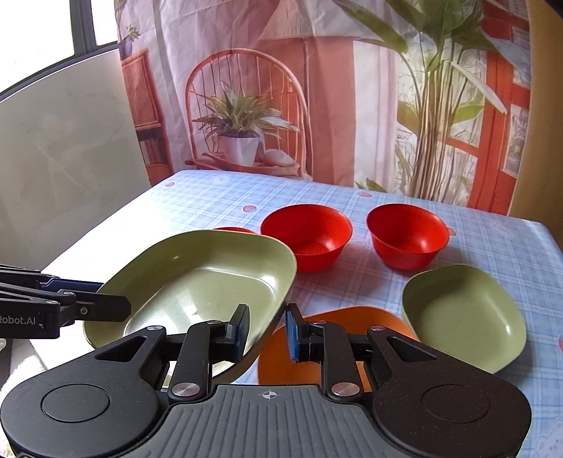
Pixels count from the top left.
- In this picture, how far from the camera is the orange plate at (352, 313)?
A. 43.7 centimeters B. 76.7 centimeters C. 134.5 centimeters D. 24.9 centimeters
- D
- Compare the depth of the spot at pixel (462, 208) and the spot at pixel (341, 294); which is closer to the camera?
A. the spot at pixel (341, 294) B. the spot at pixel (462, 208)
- A
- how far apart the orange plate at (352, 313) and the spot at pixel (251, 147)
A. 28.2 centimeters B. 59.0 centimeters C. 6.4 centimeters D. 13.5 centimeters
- B
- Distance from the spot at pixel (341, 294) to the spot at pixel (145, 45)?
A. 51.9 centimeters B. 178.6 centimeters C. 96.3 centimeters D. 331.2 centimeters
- C
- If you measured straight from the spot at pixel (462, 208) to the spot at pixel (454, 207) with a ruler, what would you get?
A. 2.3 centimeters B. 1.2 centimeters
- A
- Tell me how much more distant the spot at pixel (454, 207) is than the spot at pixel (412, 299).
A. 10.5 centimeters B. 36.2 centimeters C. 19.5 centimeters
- C
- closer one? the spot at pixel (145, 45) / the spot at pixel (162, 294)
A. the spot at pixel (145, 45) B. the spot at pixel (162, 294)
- B
